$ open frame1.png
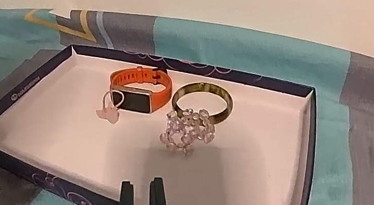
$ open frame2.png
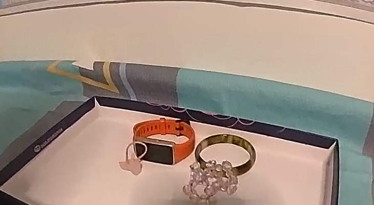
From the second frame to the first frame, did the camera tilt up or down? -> Down
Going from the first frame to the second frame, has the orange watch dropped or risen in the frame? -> Dropped
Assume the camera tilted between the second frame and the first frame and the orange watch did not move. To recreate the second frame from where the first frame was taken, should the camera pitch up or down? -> Up
